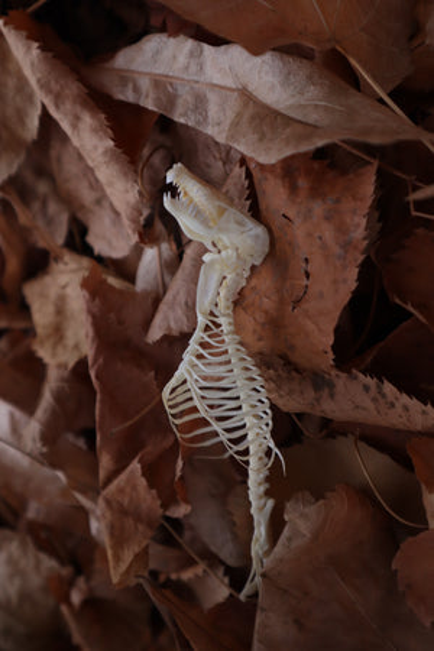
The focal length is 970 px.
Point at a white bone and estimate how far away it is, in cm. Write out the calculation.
Position in the image: (223, 350)
Endpoints: (180, 164), (249, 593)
Size in pixels = sqrt((249 - 180)^2 + (593 - 164)^2) = 435 px
Actual size: about 8.3 cm
Distance = focal length * actual size / size in pixels = 970 * 8.3 / 435 = 18.5 cm
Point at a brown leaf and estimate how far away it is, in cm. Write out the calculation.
Position in the image: (245, 96)
Endpoints: (88, 67), (424, 136)
Size in pixels = sqrt((424 - 88)^2 + (136 - 67)^2) = 343 px
Actual size: about 6.2 cm
Distance = focal length * actual size / size in pixels = 970 * 6.2 / 343 = 17.5 cm
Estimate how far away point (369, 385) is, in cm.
18.0
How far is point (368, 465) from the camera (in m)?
0.20
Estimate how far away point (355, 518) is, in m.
0.19
